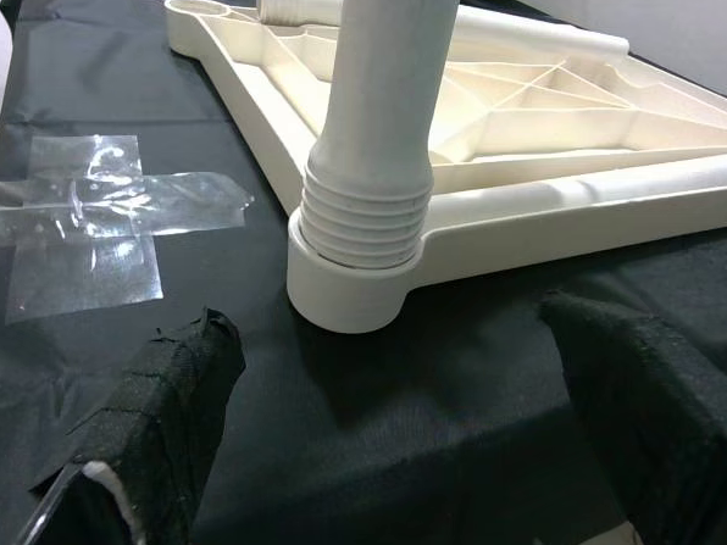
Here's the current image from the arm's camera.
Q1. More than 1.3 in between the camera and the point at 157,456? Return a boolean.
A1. True

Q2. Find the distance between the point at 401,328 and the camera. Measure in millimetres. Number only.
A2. 203

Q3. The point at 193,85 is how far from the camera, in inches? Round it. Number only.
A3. 14

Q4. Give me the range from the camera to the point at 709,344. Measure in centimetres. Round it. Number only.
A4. 23

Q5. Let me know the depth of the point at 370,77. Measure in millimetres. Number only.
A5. 135

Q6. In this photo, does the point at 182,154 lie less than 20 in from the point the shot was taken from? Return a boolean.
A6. True

